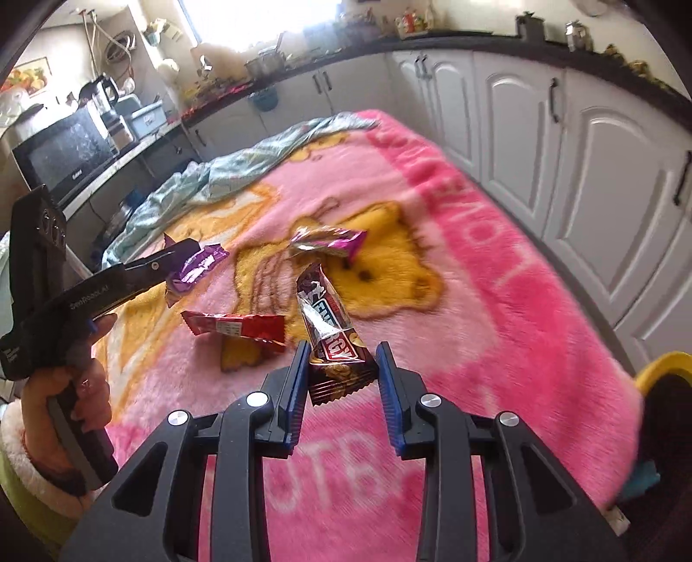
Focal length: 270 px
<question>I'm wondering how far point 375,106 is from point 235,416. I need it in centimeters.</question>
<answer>175.7 cm</answer>
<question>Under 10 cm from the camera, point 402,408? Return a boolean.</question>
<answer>true</answer>
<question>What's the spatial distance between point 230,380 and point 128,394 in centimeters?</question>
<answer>16.7 cm</answer>
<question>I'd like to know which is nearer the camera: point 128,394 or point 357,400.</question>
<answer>point 357,400</answer>
